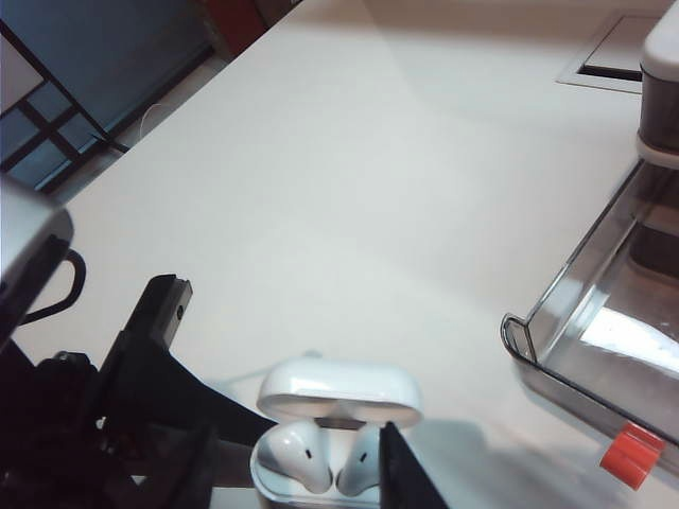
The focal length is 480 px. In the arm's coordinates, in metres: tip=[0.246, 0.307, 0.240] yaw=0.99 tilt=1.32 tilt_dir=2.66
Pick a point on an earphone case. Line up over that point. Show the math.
Earphone case: pixel (336, 440)
Spot straight below the gripper: (350, 490)
Gap right in the picture: about -0.005 m
Gap up in the picture: about 0.013 m
Picture right, in the arm's axes = (cos(yaw), sin(yaw)) = (cos(0.99), sin(0.99)) = (0.549, 0.836)
Picture up, in the arm's axes = (-sin(yaw), cos(yaw)) = (-0.836, 0.549)
Move = gap right * picture right + gap up * picture up = -0.005 * (0.549, 0.836) + 0.013 * (-0.836, 0.549) = (-0.014, 0.003) m
New position = tip + move = (0.246, 0.307) + (-0.014, 0.003) = (0.232, 0.310) m
Length of the move = sqrt((-0.014)^2 + 0.003^2) = 0.014 m
Lined up before moving (within 0.02 m)? 0.014 < 0.02, so yes
